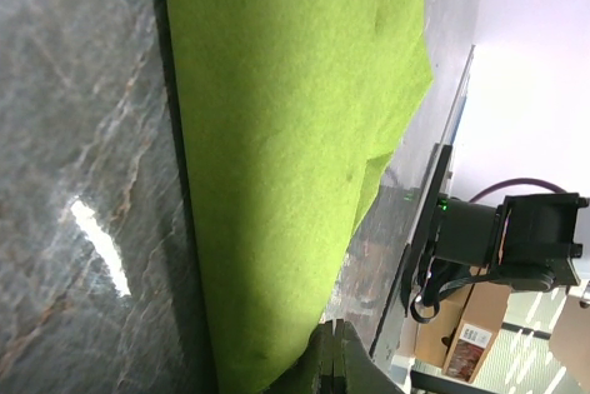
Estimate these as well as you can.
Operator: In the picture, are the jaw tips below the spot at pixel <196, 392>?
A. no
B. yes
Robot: A. no
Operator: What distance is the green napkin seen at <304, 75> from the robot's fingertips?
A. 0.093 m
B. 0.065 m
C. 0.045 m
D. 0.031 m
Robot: A. 0.093 m
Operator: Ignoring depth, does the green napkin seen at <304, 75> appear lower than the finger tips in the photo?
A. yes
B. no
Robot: B. no
